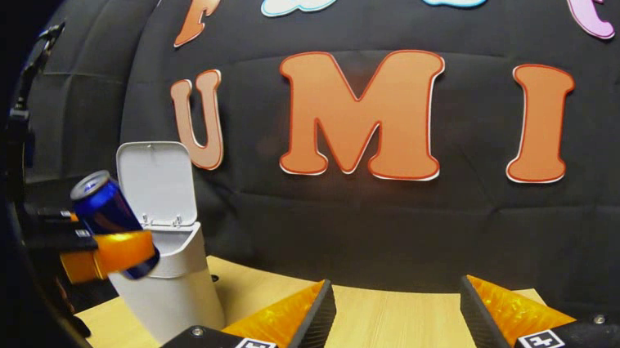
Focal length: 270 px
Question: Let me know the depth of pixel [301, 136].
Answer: approximately 56.9 centimetres

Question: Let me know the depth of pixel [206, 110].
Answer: approximately 66.4 centimetres

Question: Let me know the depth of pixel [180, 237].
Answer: approximately 50.7 centimetres

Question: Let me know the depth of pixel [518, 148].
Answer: approximately 40.0 centimetres

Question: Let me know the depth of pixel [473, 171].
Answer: approximately 44.7 centimetres

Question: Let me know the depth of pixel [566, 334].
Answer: approximately 3.8 centimetres

